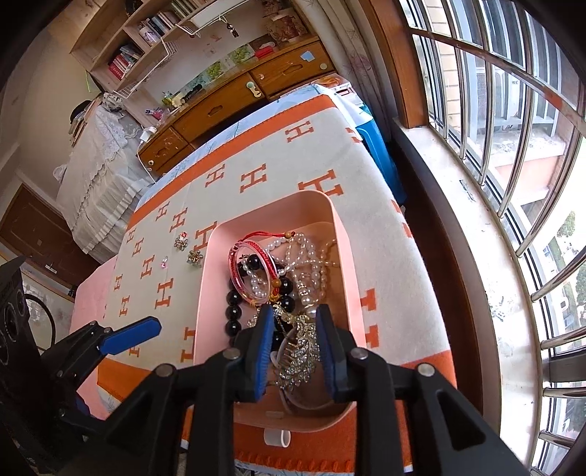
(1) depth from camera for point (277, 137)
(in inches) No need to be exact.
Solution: About 14 in
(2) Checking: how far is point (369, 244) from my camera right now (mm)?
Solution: About 182 mm
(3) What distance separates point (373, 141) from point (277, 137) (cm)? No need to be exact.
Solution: About 46 cm
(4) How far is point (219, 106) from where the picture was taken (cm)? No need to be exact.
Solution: About 86 cm
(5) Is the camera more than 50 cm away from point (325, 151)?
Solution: No
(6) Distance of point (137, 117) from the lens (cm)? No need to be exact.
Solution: About 101 cm
